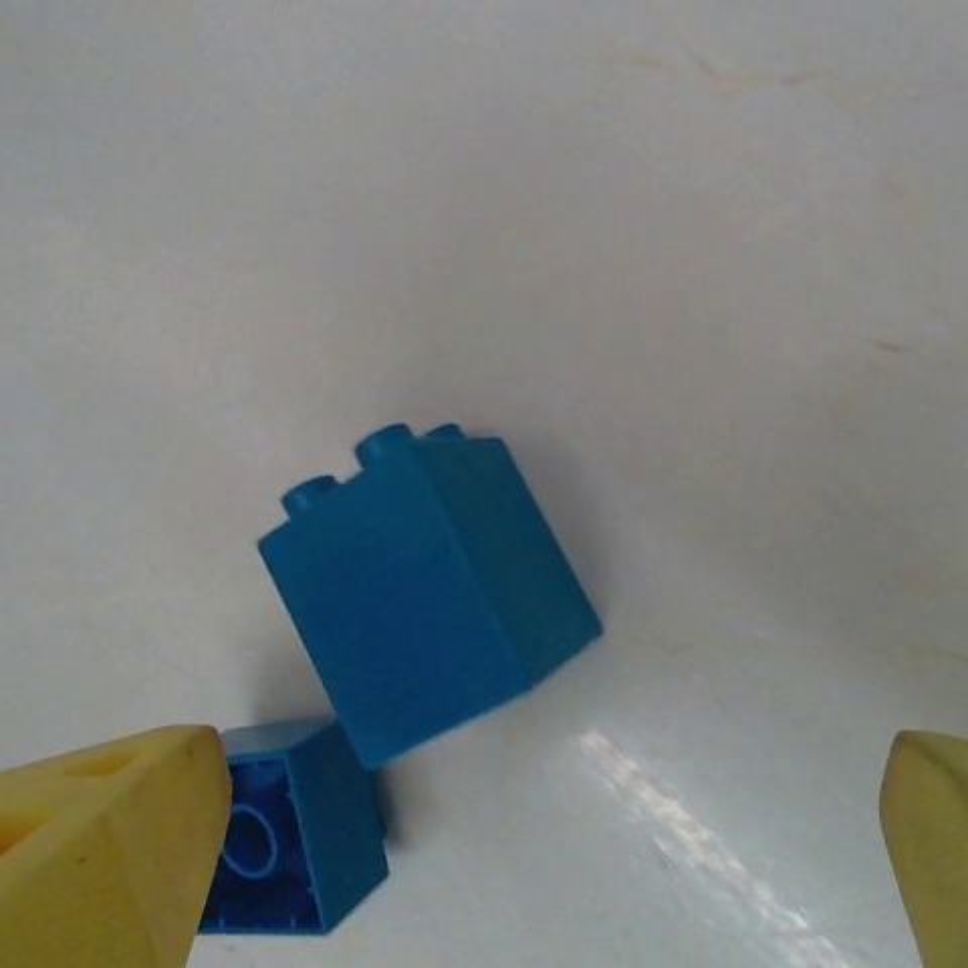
### With the camera's leftward direction counted as positive, is the sideways correction the gripper needs to line up with the squat blue plastic brick @ <297, 848> negative or positive?
Positive.

### After turning the picture upside down, would the tall blue plastic studded brick @ <432, 585> end up nearer the top edge than the squat blue plastic brick @ <297, 848>?
No.

### Which way should the wrist camera pan, right or left, to push the squat blue plastic brick @ <297, 848> out of the image soonest?
Right.

